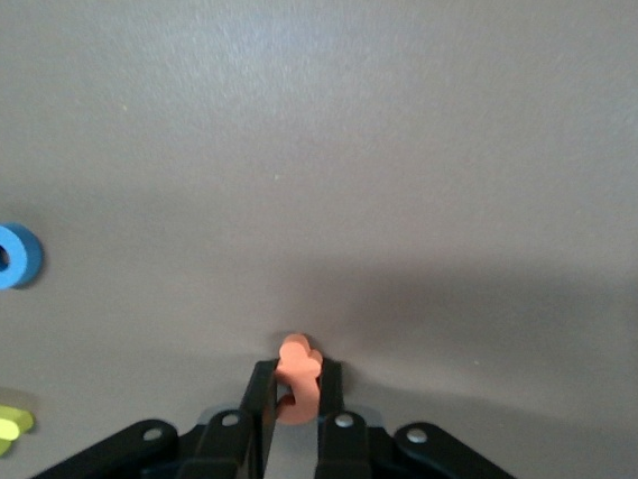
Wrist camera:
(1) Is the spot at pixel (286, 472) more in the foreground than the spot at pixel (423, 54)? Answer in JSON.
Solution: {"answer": false}
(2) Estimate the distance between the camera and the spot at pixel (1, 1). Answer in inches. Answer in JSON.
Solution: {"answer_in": 6}
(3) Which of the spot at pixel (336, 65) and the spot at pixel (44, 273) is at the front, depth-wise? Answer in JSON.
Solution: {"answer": "spot at pixel (336, 65)"}
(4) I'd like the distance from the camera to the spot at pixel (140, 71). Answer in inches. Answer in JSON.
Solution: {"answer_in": 6}
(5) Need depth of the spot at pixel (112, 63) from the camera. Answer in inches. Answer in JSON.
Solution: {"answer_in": 6}
